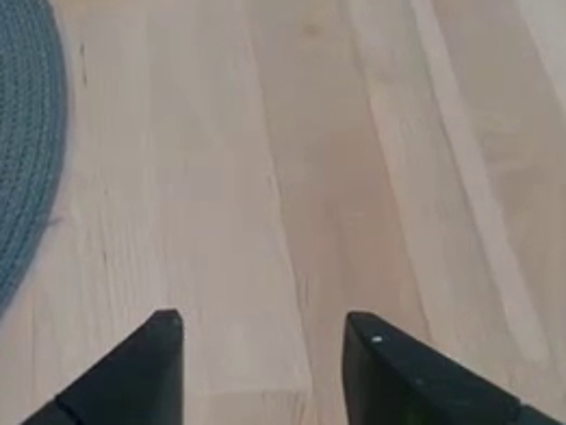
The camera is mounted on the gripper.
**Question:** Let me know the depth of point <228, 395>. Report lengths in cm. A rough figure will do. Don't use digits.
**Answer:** twenty-three centimetres

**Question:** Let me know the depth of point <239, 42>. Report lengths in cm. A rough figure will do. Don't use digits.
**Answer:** thirty-one centimetres

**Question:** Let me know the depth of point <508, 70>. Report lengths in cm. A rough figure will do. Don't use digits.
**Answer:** thirty-four centimetres

